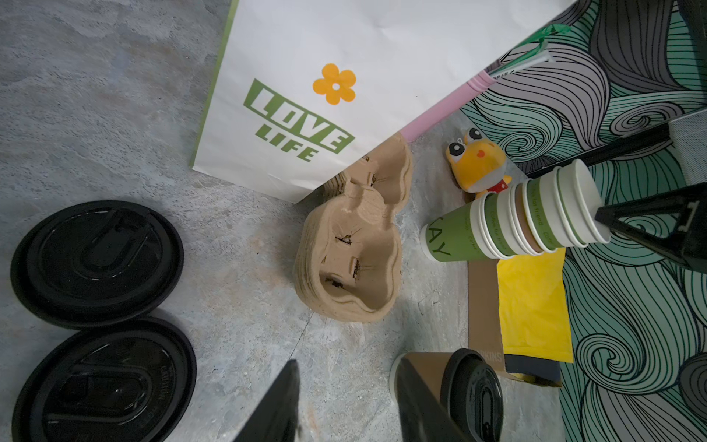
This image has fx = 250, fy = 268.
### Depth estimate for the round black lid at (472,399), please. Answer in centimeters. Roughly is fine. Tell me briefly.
Looks like 23 centimeters.

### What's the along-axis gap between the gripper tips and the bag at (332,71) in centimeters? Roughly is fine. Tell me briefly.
Looks like 10 centimeters.

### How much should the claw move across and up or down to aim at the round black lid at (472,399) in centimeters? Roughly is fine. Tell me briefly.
Translate 12 centimeters right and 15 centimeters down.

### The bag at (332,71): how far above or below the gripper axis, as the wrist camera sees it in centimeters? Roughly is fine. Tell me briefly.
10 centimeters up relative to the gripper axis.

